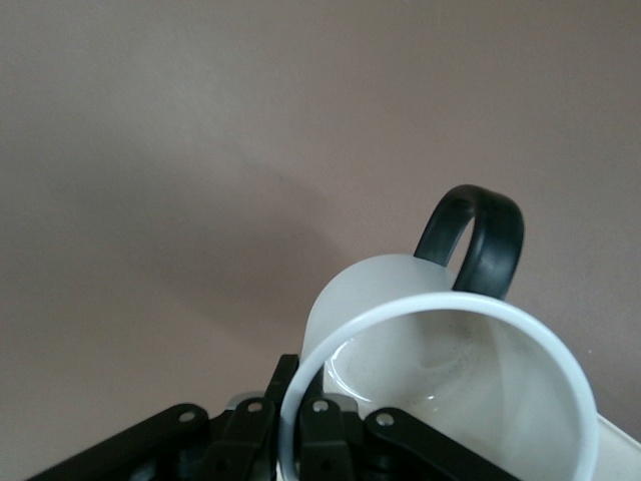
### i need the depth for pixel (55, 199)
It's roughly 0.345 meters from the lens.

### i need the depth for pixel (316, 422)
It's roughly 0.111 meters from the lens.

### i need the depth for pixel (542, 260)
It's roughly 0.327 meters from the lens.

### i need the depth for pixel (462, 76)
It's roughly 0.328 meters from the lens.

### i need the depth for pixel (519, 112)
It's roughly 0.327 meters from the lens.

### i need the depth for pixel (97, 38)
It's roughly 0.342 meters from the lens.

